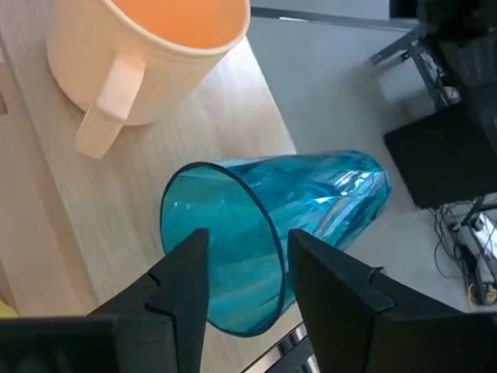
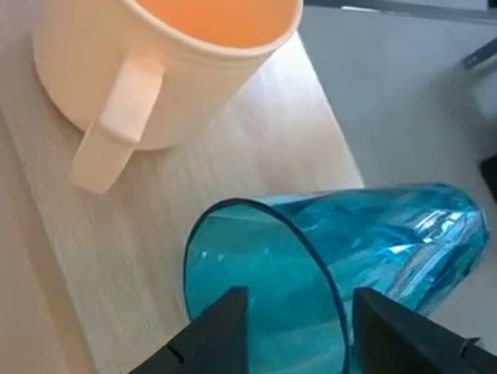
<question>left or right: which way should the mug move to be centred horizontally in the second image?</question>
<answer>right</answer>
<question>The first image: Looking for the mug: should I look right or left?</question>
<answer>left</answer>
